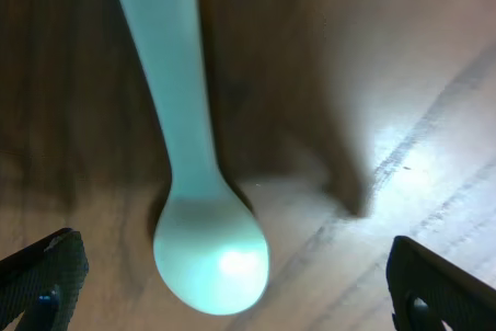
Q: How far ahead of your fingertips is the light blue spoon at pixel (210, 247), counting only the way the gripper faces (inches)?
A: 0.2 inches
